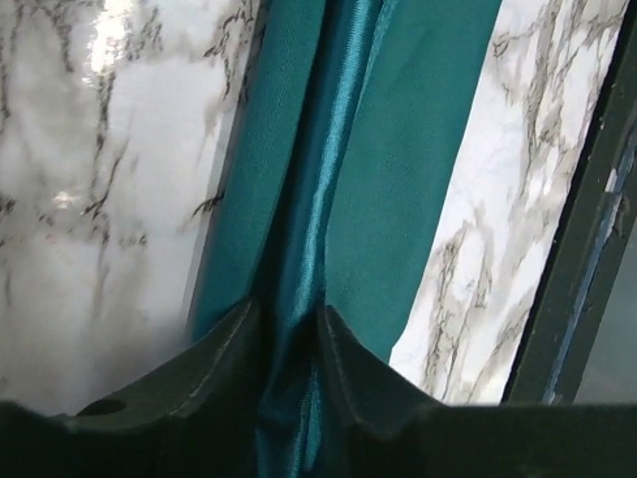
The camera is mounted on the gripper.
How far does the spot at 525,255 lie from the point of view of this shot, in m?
The spot at 525,255 sits about 0.289 m away.
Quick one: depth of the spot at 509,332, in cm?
30.0 cm, roughly.
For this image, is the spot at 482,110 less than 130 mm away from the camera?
no
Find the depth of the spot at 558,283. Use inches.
Roughly 13.2 in from the viewpoint.
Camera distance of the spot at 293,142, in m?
Maybe 0.141 m.
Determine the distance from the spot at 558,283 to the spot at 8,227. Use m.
About 0.323 m, straight-line.
